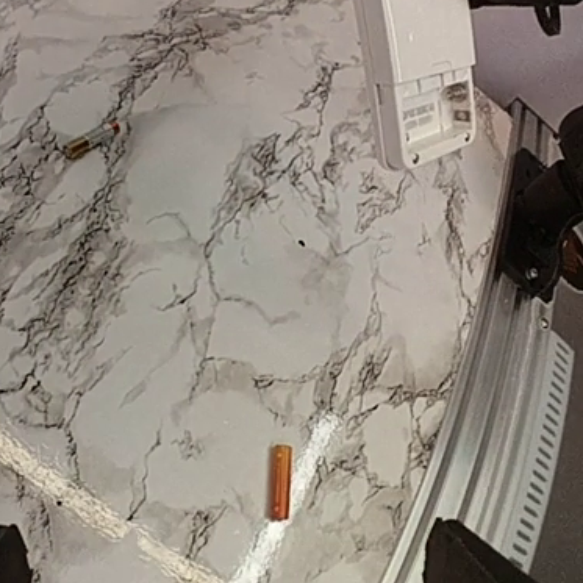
Is the orange battery seen at column 280, row 480's center x pixel coordinate less than the gold battery seen at column 91, row 136's?
No.
Once the image is turned upside down by a half-turn rotation, is the gold battery seen at column 91, row 136 on the right or left of the orange battery seen at column 280, row 480?
Right.
